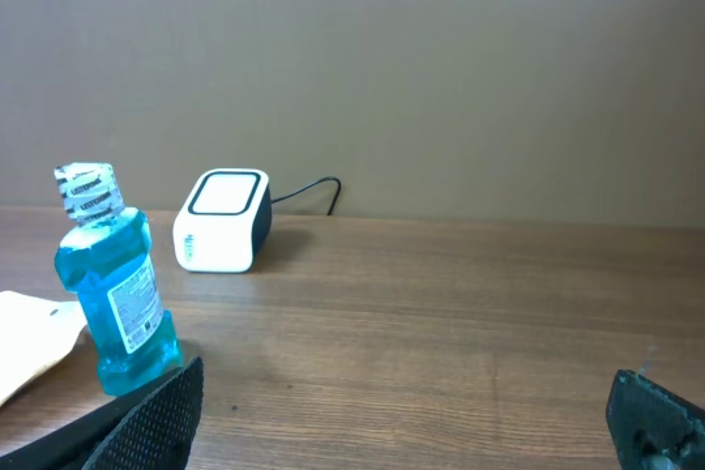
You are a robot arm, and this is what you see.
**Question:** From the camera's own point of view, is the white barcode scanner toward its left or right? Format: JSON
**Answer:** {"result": "left"}

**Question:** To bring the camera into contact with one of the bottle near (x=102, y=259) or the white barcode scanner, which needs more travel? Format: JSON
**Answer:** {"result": "the white barcode scanner"}

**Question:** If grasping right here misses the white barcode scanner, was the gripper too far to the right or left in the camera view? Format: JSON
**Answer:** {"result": "right"}

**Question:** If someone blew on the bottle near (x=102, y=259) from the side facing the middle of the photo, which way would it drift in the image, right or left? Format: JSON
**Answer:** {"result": "left"}

